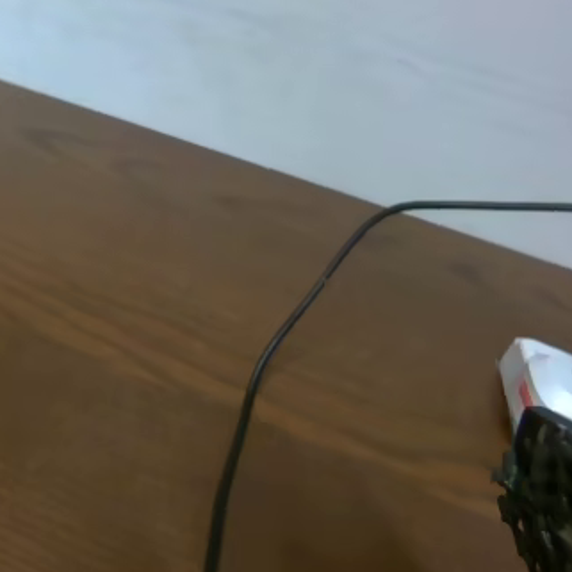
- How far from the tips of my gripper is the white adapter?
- The fingertips are 29.7 centimetres from the white adapter.
